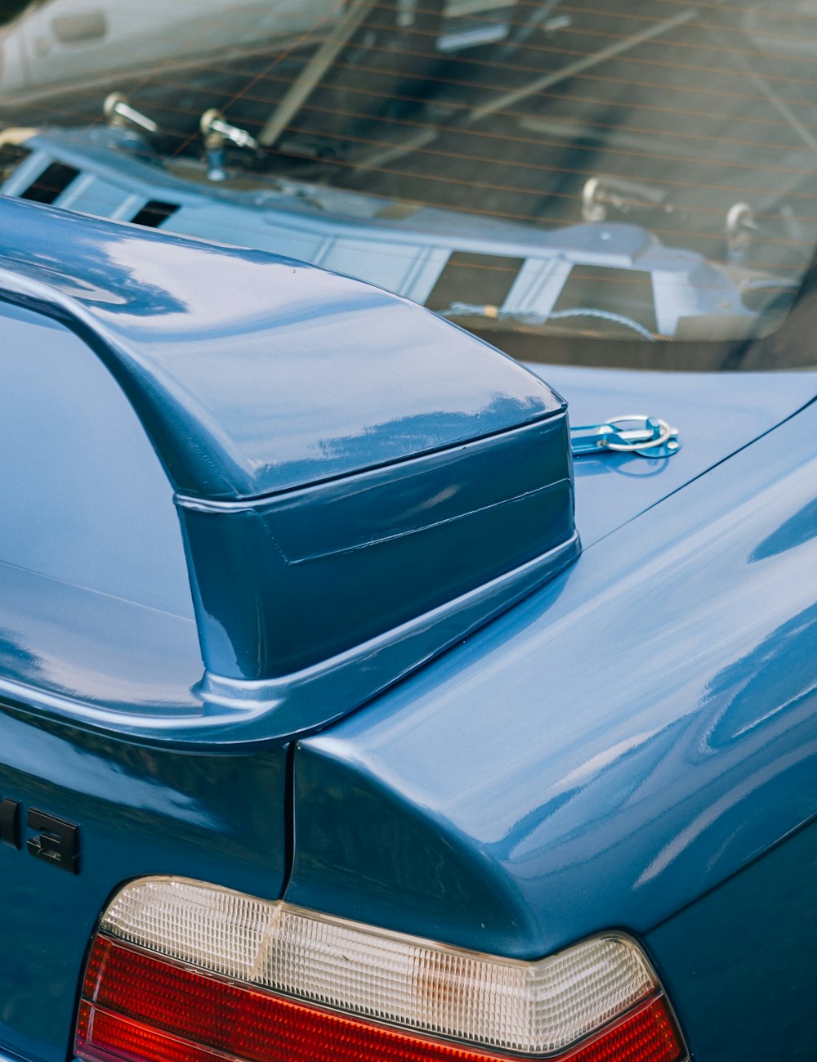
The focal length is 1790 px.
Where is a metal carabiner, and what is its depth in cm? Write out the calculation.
Pixel: (627, 436)
Edge pixels: (570, 437), (677, 436)
Apparent size = √((677 - 570)² + (437 - 436)²) = 107 px
Real size ≈ 8.0 cm
Distance from the camera = focal length × real size / apparent size = 1790 × 8.0 / 107 = 133.8 cm
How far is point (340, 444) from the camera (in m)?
1.090
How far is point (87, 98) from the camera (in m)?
1.816
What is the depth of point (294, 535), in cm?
106.8
